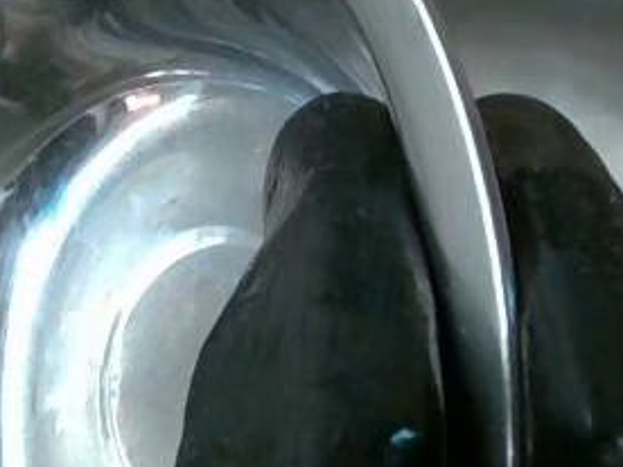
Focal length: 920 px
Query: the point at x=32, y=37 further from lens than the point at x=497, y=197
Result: Yes.
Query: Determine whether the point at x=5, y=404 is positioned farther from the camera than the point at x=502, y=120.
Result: Yes.
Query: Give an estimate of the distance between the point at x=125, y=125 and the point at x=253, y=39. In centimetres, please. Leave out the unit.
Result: 3.2
